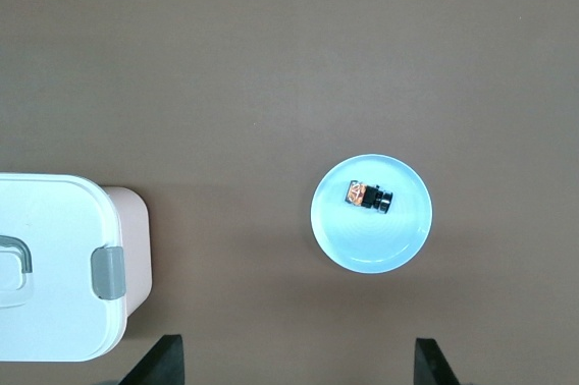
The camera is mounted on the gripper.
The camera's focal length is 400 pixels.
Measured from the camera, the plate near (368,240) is 25 inches away.
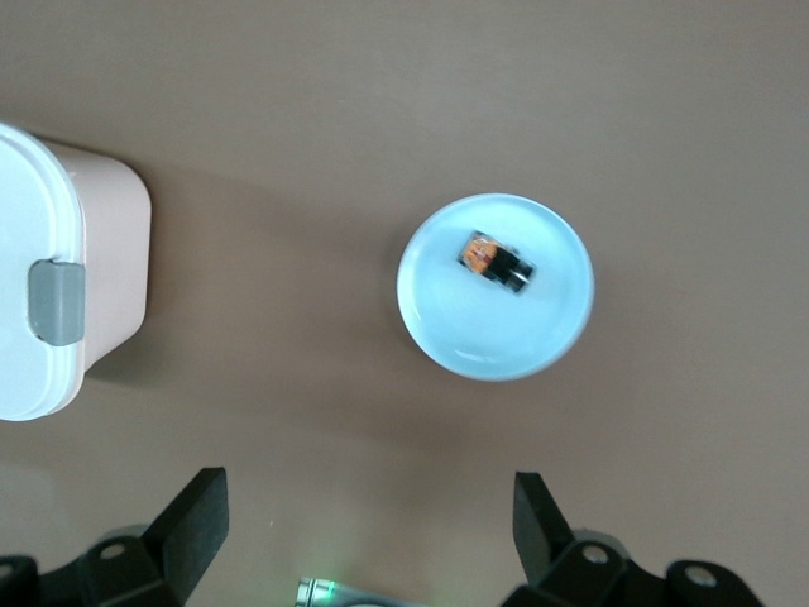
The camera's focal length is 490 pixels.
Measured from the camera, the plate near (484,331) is 20 inches away.
